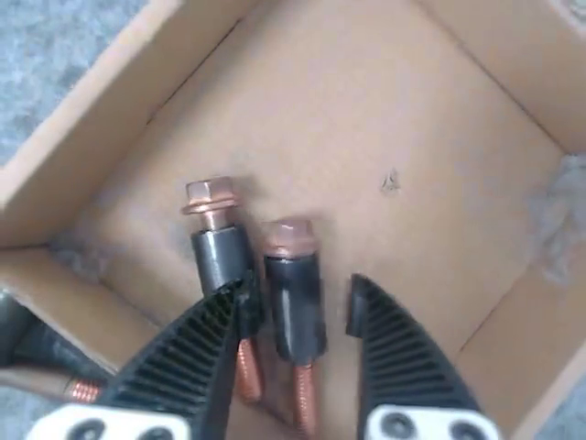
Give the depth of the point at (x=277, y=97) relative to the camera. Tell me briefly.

The depth of the point at (x=277, y=97) is 5.7 inches.

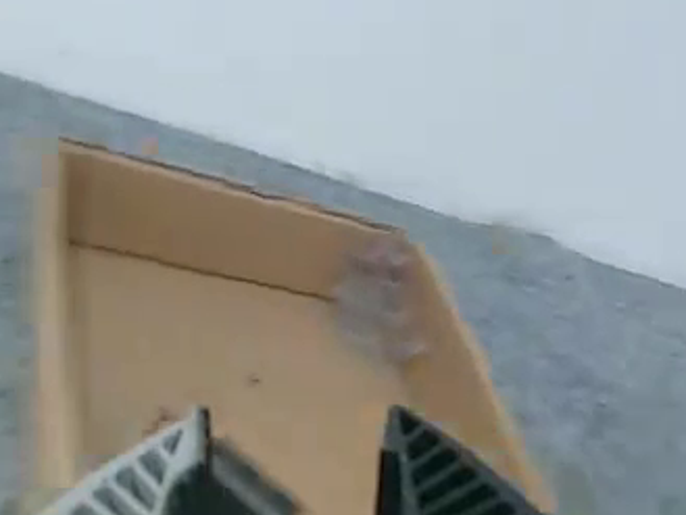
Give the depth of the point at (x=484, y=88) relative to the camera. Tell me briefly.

The depth of the point at (x=484, y=88) is 20.7 inches.

